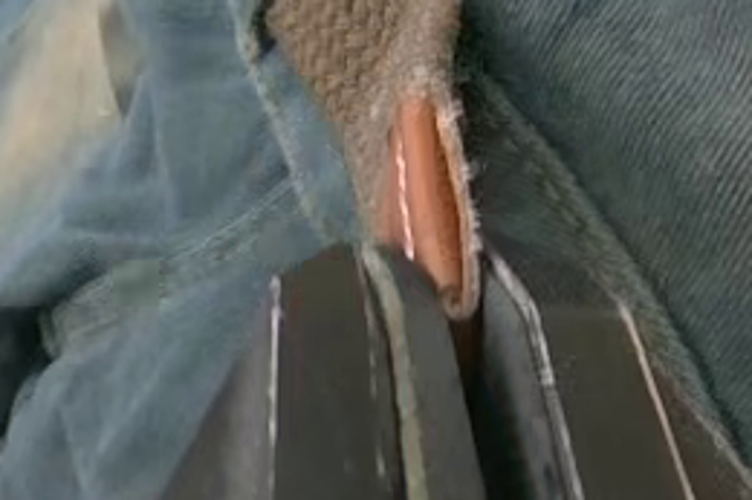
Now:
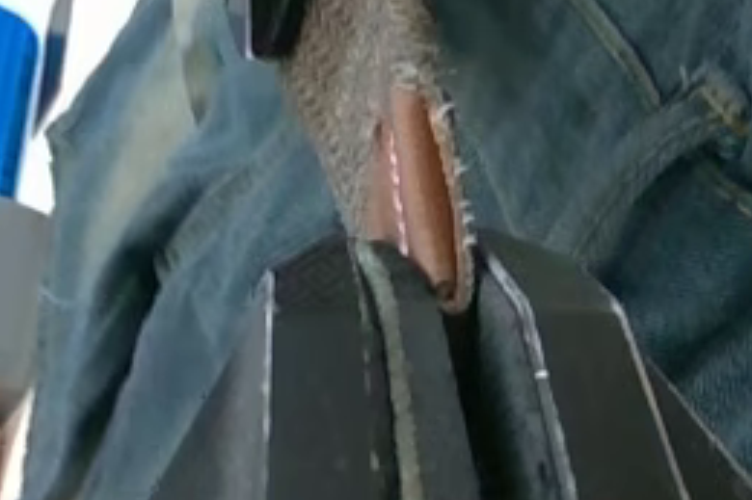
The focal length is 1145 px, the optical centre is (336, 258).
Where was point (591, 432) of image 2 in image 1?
on the gripper
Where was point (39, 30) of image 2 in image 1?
out of view
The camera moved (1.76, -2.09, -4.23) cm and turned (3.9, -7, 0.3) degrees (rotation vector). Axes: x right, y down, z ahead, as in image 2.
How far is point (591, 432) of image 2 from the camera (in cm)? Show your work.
Match in image 1: it moves with the camera, so can't triangulate
Depth ≈ 6.5 cm
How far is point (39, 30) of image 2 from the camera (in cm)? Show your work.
Match in image 1: out of view, so can't triangulate
Depth ≈ 85.3 cm
